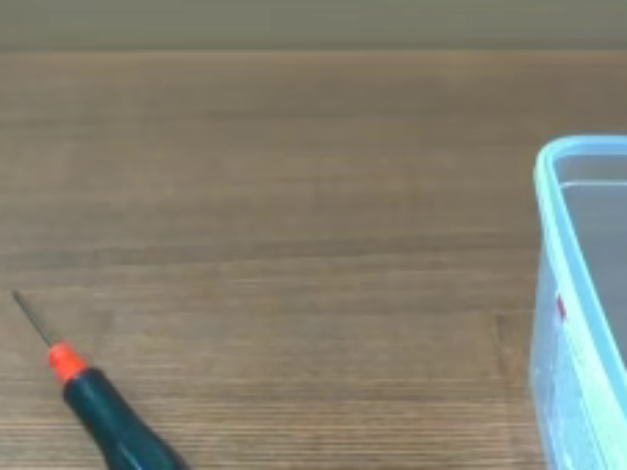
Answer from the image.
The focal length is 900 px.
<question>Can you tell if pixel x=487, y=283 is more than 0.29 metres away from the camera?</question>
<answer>Yes.</answer>
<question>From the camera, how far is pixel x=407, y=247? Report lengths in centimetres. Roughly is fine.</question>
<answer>That's 43 centimetres.</answer>
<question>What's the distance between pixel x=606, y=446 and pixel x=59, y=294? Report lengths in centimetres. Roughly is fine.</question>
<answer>roughly 26 centimetres</answer>
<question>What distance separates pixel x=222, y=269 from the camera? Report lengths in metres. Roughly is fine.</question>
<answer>I'd say 0.41 metres.</answer>
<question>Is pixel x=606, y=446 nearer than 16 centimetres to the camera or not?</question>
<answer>No.</answer>
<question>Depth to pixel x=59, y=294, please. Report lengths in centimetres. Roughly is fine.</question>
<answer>Somewhere near 40 centimetres.</answer>
